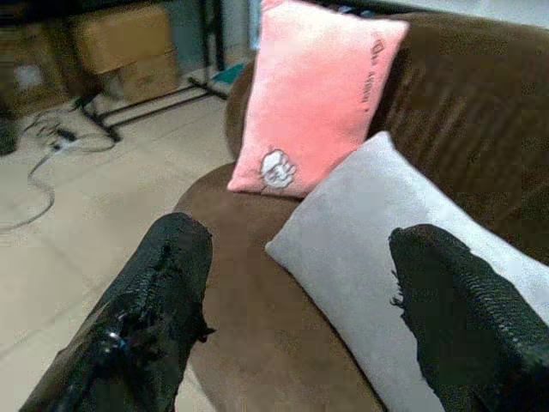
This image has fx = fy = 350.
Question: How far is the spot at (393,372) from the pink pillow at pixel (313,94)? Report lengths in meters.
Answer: 0.46 m.

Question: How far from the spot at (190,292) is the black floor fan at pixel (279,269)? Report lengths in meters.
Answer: Not in the image.

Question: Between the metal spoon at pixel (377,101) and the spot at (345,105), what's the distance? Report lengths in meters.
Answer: No metal spoon in view.

